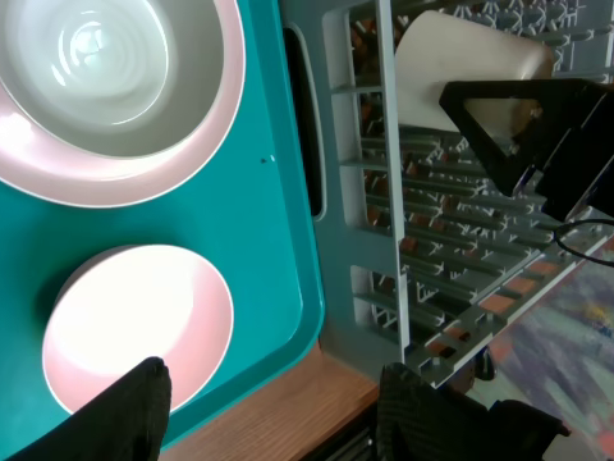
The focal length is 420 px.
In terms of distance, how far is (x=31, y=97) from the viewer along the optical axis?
0.218m

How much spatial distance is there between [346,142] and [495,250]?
0.900 feet

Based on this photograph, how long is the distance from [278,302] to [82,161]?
0.204 meters

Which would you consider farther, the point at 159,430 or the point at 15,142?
the point at 15,142

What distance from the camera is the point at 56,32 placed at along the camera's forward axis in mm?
223

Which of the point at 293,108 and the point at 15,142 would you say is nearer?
the point at 15,142

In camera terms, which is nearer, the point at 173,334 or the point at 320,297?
the point at 173,334

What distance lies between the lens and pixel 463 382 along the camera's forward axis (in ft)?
1.908

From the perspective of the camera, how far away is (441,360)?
0.403 meters

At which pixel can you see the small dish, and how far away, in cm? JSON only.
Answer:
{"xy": [136, 325], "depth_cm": 29.1}

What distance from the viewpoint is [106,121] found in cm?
24.9

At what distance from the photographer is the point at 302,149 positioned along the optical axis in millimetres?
340

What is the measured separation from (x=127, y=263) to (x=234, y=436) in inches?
8.37

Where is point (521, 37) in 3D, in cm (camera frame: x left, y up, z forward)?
(-13.4, 12.1, 27.0)

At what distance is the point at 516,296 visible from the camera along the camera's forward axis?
49.0 centimetres

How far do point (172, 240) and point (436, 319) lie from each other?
9.47 inches

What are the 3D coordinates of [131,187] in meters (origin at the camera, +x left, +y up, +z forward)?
(0.112, 0.027, 0.257)

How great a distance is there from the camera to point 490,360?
619 millimetres
